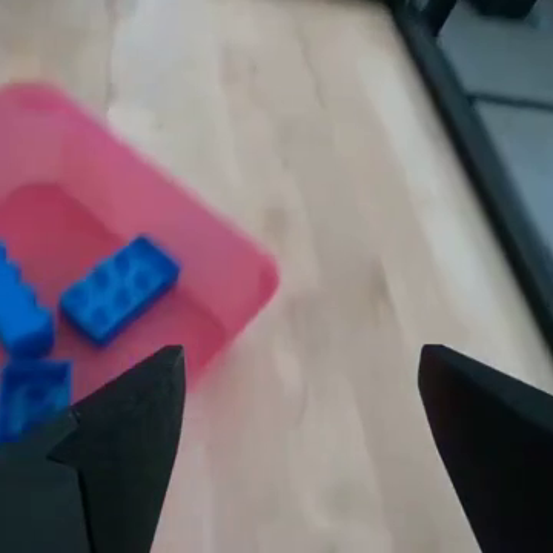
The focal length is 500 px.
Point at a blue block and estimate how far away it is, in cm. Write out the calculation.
Pixel: (106, 300)
Endpoints: (76, 326), (163, 252)
Apparent size = √((163 - 76)² + (326 - 252)²) = 114 px
Physical size ≈ 6.2 cm
Distance = focal length × physical size / apparent size = 500 × 6.2 / 114 = 27.2 cm
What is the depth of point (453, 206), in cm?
40.6
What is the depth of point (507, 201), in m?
0.400
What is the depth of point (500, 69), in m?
2.335
